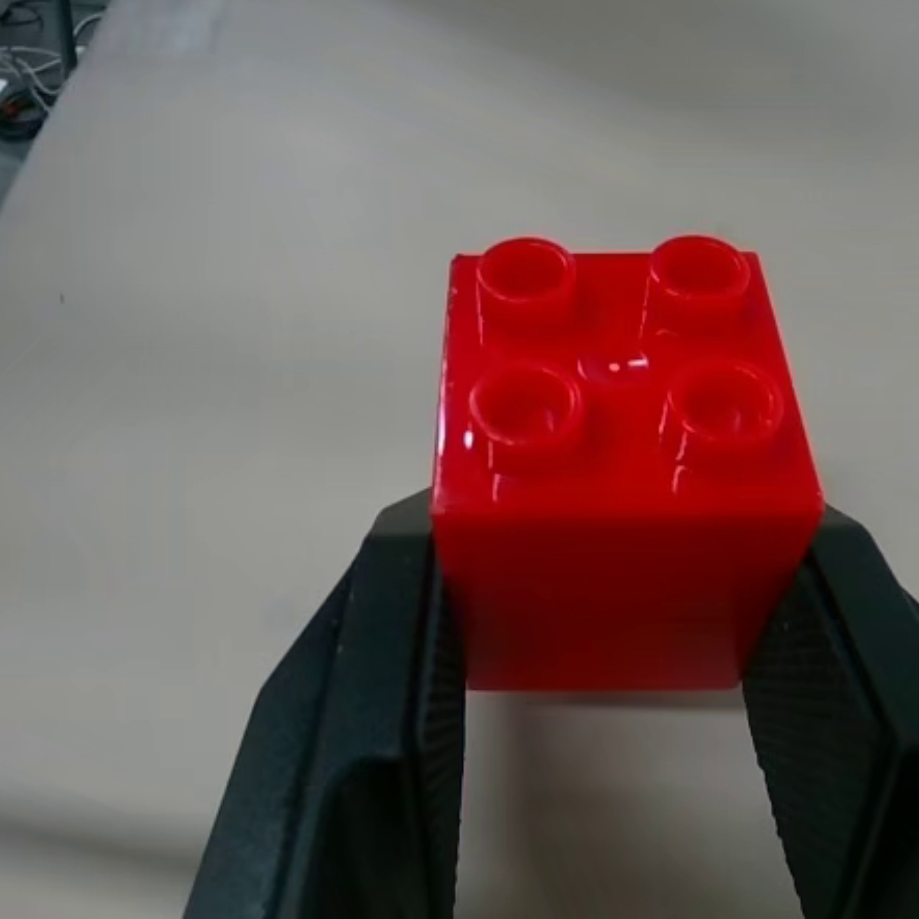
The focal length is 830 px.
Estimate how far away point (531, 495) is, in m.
0.068
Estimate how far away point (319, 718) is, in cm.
6.0
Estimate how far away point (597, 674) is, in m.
0.084
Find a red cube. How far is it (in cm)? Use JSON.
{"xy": [631, 493], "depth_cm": 6.8}
